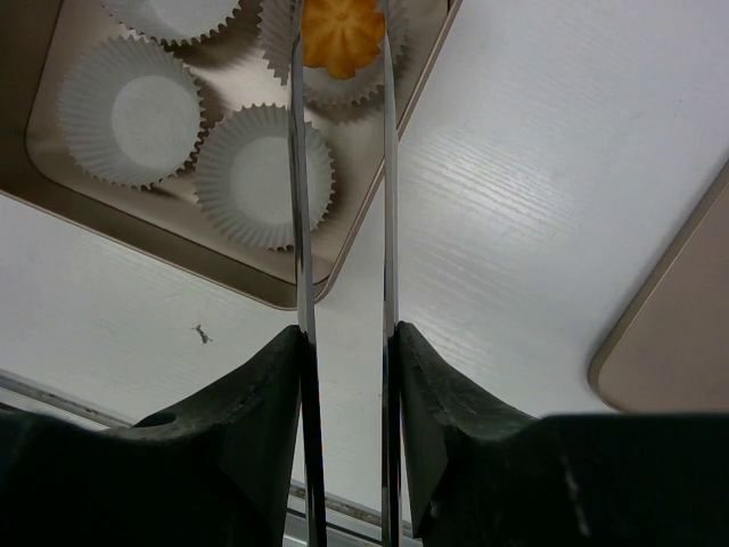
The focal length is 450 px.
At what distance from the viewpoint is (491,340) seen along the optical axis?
0.902ft

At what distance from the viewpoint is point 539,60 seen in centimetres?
24.1

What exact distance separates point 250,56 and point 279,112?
4.2 cm

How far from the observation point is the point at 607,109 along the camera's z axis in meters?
0.248

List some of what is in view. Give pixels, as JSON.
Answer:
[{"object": "paper cup", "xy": [342, 91]}]

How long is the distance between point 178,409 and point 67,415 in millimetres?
259

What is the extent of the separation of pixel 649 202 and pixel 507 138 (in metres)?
0.093

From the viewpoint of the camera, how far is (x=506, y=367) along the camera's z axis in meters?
0.279

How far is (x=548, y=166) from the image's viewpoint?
0.254 m

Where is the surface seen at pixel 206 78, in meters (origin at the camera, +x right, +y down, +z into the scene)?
(-0.085, -0.106, 0.239)

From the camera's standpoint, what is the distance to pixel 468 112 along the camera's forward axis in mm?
246

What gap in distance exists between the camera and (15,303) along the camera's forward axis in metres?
0.262

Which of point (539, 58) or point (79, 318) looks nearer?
point (539, 58)

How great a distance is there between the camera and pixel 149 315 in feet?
0.874

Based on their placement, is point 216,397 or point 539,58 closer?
point 216,397

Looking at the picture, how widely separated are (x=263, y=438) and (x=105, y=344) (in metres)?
0.226

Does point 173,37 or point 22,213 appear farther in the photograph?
point 22,213

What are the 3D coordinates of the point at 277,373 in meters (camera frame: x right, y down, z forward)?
(-0.021, 0.022, 0.104)
